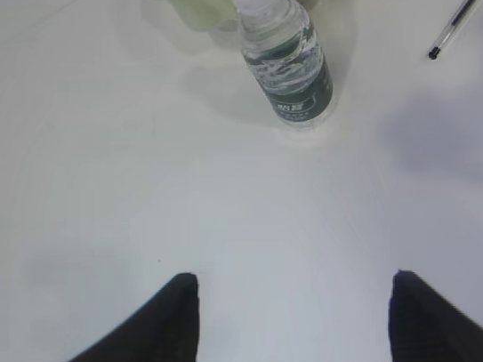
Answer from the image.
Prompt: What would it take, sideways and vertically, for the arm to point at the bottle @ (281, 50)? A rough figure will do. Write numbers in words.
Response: left six millimetres / up fifty-four millimetres

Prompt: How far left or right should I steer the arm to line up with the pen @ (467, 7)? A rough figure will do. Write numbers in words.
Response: right one hundred sixty-eight millimetres

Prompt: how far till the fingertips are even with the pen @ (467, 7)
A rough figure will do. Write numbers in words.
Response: three hundred fifty-three millimetres

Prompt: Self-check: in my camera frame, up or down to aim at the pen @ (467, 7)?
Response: up

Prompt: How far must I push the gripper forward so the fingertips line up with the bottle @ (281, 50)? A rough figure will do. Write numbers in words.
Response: two hundred seventeen millimetres

